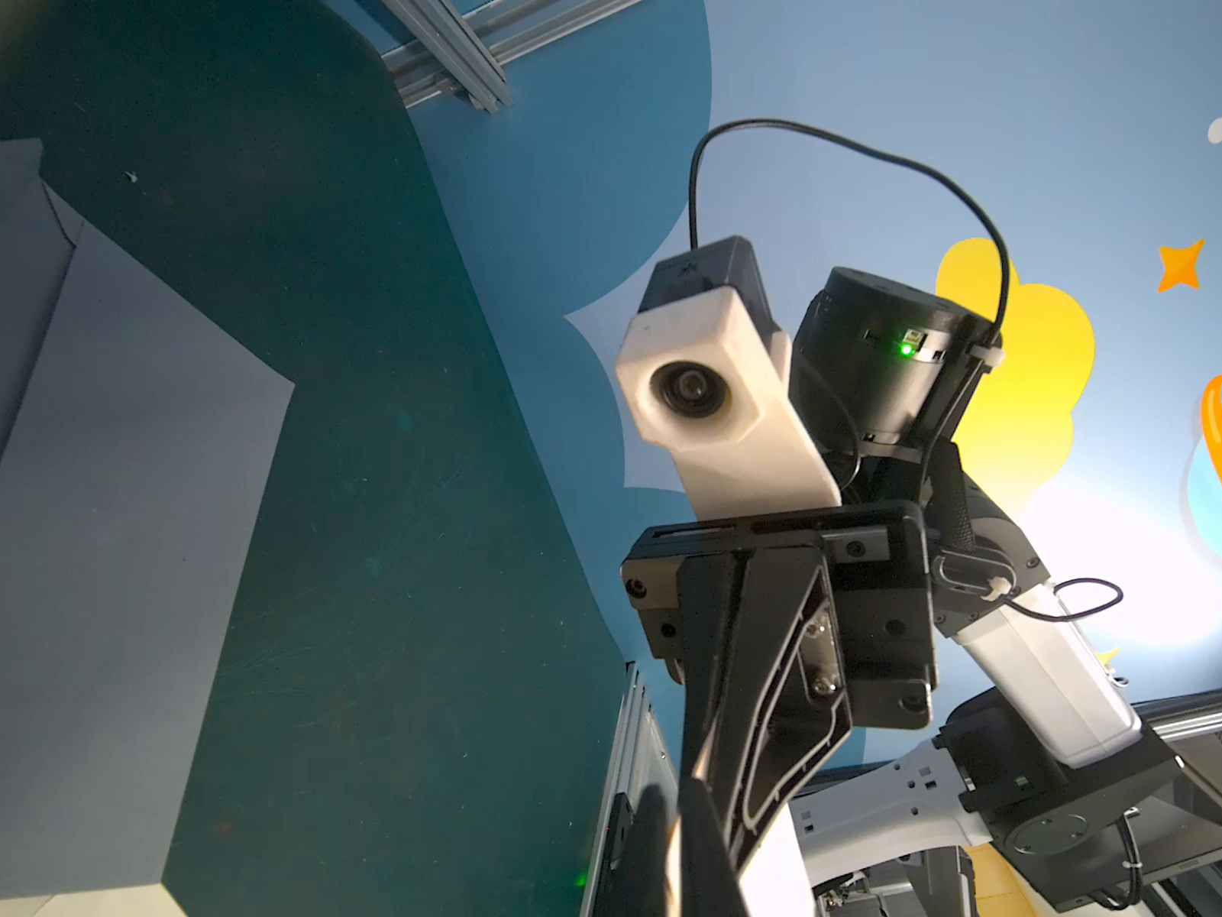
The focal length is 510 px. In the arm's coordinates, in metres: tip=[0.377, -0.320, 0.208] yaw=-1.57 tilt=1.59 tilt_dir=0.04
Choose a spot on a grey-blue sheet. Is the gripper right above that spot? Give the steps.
Grey-blue sheet: pixel (109, 476)
Where the gripper would land: (659, 791)
Offset right in the picture ≈ -0.083 m
Offset up in the picture ≈ 0.110 m
Picture right, in the arm's axes = (cos(yaw), sin(yaw)) = (cos(-1.57), sin(-1.57)) = (0.001, -1.000)
Picture up, in the arm's axes = (-sin(yaw), cos(yaw)) = (1.000, 0.001)
Move = offset right · picture right + offset up · picture up = -0.083 · (0.001, -1.000) + 0.110 · (1.000, 0.001) = (0.110, 0.083) m
Goal = tip + move = (0.377, -0.320) + (0.110, 0.083) = (0.487, -0.237) m
Length of the move = √(0.110² + 0.083²) = 0.138 m
Lined up (within 0.02 m)? 0.138 ≥ 0.02, so no
